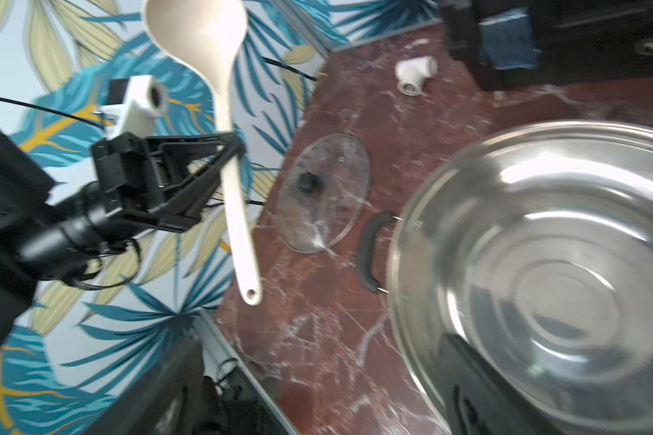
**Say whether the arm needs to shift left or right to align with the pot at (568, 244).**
Right

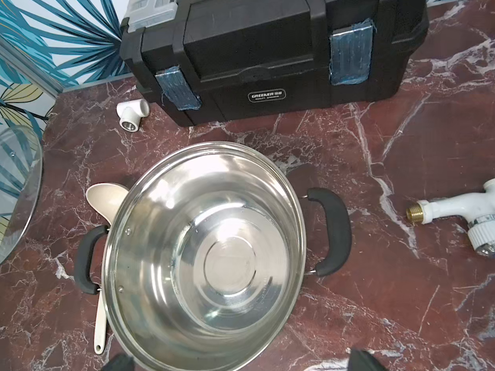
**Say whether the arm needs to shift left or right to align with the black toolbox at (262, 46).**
Right

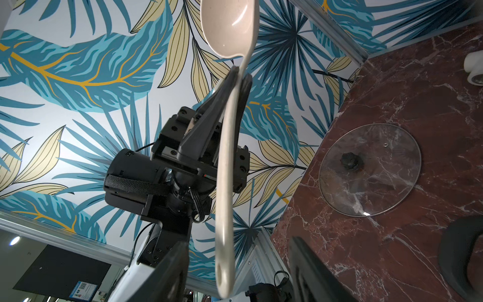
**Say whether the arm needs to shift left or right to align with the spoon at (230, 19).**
Left

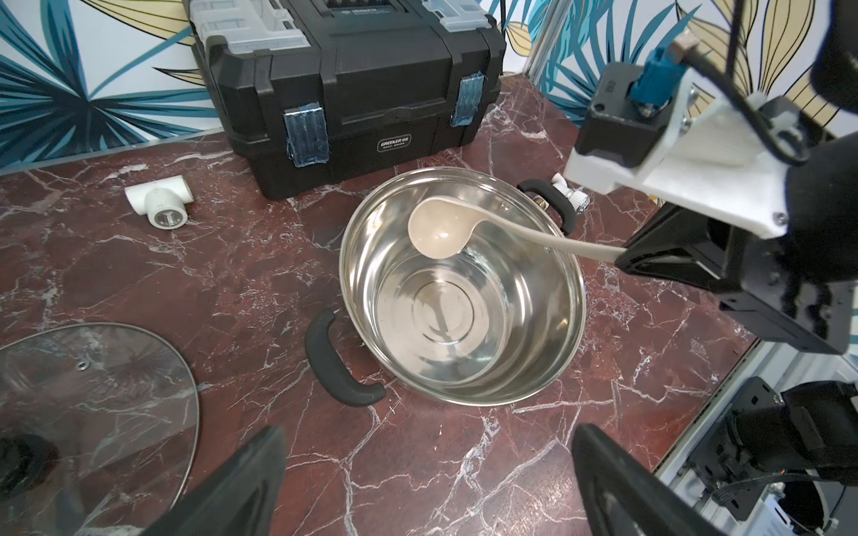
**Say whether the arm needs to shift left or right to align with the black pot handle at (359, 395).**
Left

